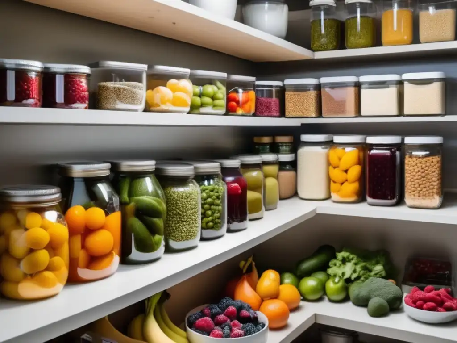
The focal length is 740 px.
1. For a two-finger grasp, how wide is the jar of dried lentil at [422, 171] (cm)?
Close to 8.4 cm.
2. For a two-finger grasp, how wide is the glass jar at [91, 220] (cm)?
Close to 8.6 cm.
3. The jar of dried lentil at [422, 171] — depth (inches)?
I'd say 67.0 in.
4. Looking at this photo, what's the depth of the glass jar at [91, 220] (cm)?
117.2 cm from the camera.
